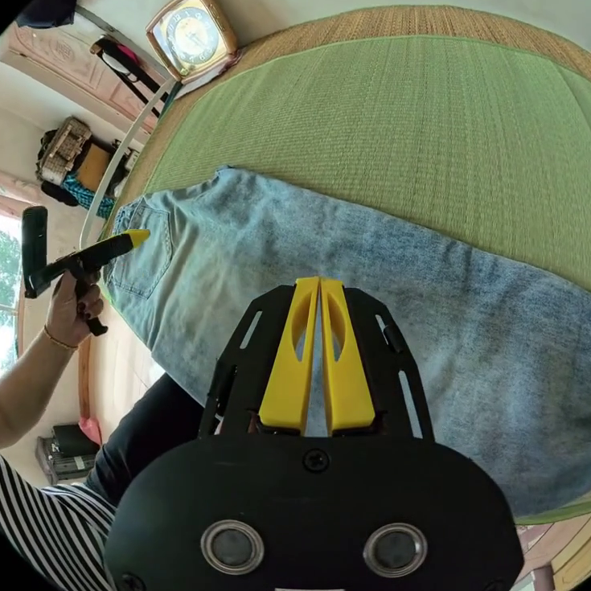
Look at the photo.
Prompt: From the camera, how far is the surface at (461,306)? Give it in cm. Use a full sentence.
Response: In camera coordinates, the surface at (461,306) has a depth of 13.4 centimetres.

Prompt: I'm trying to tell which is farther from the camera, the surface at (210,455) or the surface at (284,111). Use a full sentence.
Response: Between the surface at (210,455) and the surface at (284,111), the one lying at greater depth is the surface at (284,111).

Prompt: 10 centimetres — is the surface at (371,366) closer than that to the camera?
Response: yes

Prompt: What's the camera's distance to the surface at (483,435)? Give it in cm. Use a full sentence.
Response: The depth of the surface at (483,435) is 10.8 centimetres.

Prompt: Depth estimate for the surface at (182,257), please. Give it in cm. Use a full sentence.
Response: Judging by eye, the surface at (182,257) is 28.6 centimetres from the camera.

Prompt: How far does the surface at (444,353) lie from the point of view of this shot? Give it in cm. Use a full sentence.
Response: The surface at (444,353) sits 13.6 centimetres from the camera.

